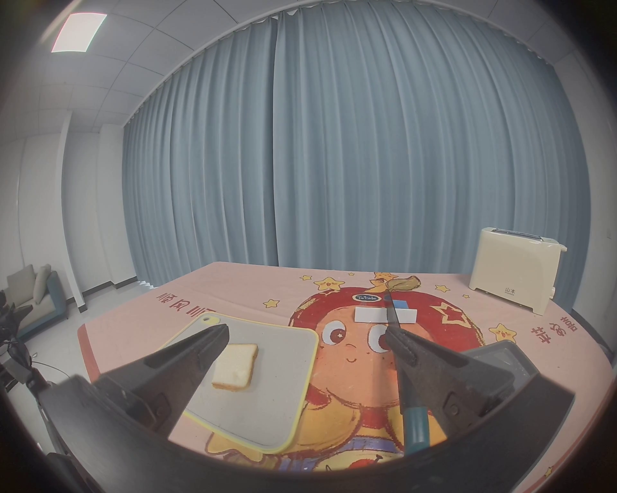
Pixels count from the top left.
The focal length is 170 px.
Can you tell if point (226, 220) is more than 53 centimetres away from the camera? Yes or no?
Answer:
Yes.
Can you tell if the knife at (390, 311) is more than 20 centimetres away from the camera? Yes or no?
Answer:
Yes.
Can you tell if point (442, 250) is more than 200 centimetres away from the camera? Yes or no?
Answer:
No.
